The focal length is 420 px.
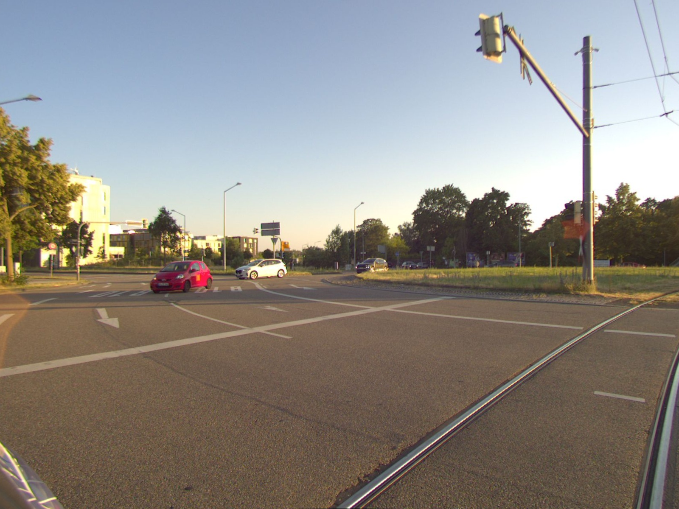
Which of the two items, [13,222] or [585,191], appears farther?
[13,222]

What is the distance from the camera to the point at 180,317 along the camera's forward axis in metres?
10.6

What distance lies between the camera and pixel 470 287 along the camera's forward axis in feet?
54.6

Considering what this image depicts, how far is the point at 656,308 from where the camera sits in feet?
32.9

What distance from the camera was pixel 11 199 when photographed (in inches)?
1127

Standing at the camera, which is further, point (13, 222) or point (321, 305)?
point (13, 222)

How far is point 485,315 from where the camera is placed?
9.41m

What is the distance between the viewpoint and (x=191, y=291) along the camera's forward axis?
19.9 meters

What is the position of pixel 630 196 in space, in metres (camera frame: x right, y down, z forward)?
(44.48, -8.56, 63.63)

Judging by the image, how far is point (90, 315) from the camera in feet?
37.3

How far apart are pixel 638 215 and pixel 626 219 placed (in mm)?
4891

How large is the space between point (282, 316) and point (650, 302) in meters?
10.0

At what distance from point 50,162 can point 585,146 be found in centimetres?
3009

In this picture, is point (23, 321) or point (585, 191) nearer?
point (23, 321)

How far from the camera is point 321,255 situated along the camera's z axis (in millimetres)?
72510

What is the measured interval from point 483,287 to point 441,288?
5.58 ft

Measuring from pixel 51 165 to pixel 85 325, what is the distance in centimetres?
2354

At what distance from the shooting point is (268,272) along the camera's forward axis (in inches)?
1344

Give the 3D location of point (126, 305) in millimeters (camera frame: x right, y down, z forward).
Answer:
(-6915, 1607, 13900)

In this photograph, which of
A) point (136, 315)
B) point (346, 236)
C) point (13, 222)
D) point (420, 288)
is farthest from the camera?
point (346, 236)

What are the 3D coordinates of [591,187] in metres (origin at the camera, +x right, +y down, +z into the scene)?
(8.63, -2.24, 14.27)

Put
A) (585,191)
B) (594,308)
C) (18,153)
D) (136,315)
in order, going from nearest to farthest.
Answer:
(594,308)
(136,315)
(585,191)
(18,153)

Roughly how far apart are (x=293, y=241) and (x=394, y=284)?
46320mm
